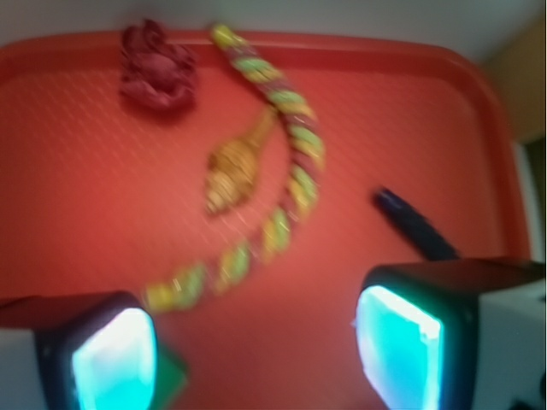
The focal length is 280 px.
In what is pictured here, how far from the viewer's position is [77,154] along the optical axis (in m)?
0.17

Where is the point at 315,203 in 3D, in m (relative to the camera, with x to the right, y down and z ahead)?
(0.036, -0.003, 0.181)

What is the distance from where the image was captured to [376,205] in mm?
186

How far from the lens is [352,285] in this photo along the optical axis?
0.579ft

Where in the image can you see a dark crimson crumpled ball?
(156, 66)

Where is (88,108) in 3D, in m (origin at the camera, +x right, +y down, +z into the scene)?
(-0.109, -0.064, 0.173)

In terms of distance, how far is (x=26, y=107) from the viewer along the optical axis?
0.17 m

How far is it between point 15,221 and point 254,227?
14.4cm

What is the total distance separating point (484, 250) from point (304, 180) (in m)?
0.14

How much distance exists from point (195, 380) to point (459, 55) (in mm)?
293

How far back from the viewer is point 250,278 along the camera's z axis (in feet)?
0.56

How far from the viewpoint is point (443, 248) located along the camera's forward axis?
0.18m

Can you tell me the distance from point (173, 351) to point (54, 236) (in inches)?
3.83

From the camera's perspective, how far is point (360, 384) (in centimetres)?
16.9

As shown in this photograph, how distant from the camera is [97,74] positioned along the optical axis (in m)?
0.18
